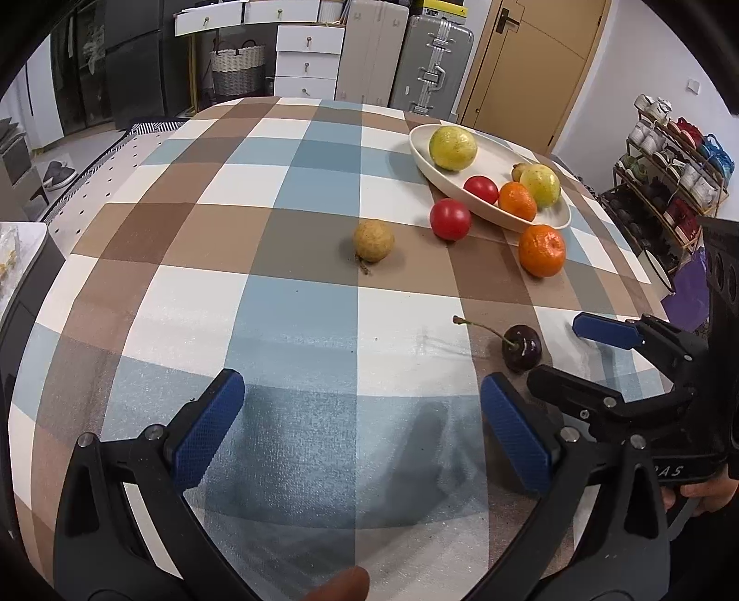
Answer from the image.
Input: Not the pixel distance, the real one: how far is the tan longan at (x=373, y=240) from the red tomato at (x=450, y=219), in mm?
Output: Roughly 63 mm
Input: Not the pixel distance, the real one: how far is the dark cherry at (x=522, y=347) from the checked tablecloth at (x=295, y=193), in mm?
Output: Roughly 191 mm
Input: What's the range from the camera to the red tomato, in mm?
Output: Roughly 187 mm
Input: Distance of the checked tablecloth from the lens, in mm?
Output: Roughly 211 mm
